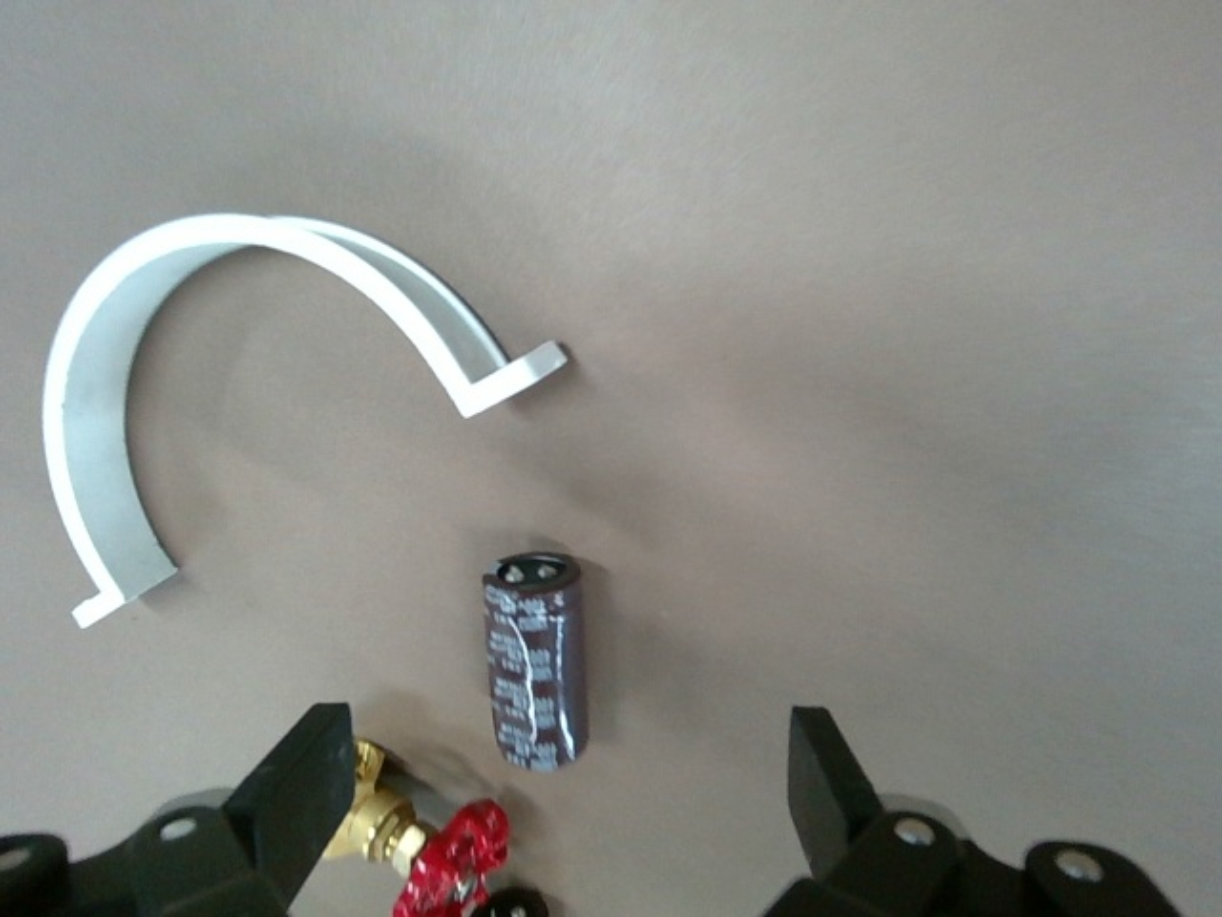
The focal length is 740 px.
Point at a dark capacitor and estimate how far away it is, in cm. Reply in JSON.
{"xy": [537, 661], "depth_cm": 21.6}
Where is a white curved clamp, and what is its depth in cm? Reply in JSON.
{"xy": [98, 388], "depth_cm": 24.3}
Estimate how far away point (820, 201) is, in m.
0.189
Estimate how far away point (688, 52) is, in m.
0.186
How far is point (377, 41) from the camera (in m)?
0.202
